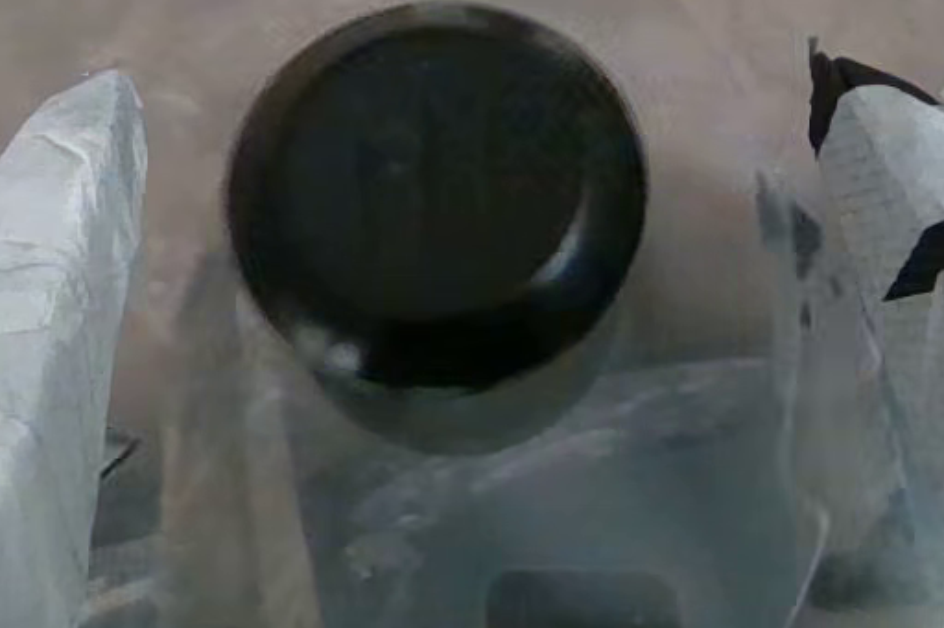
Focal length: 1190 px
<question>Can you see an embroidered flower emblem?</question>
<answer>No</answer>
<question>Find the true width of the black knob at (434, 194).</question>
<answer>4.2 centimetres</answer>
